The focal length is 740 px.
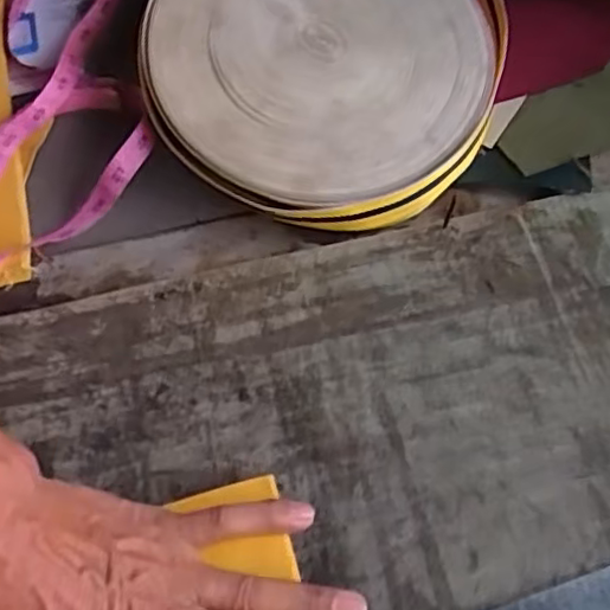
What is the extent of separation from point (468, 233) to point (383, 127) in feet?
0.265

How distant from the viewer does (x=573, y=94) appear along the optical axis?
0.501m

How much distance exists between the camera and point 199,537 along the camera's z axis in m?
0.346

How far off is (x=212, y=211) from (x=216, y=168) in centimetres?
3.7

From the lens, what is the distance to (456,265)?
0.424 meters

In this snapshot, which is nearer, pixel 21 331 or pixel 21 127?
pixel 21 331

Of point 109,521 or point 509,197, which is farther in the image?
point 509,197

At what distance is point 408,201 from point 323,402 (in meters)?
0.127

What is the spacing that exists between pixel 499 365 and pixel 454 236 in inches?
3.21

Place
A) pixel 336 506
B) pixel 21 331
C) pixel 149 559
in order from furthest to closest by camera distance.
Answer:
pixel 21 331, pixel 336 506, pixel 149 559

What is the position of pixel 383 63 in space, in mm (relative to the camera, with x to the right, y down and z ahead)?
(49, -150, 448)

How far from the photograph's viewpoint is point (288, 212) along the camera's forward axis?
0.426 metres

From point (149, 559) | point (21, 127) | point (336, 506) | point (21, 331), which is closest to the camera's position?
point (149, 559)

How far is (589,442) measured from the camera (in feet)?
1.236

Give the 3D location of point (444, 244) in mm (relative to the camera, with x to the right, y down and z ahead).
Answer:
(81, -35, 429)

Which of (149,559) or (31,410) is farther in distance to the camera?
(31,410)

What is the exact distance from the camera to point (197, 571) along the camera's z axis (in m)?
0.337

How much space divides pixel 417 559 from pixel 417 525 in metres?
0.015

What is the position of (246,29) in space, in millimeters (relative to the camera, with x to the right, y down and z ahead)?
(-36, -168, 440)

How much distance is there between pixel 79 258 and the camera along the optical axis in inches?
17.69

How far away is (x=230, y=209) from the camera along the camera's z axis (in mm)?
458

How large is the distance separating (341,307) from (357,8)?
0.194m

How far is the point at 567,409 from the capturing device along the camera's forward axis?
1.263ft
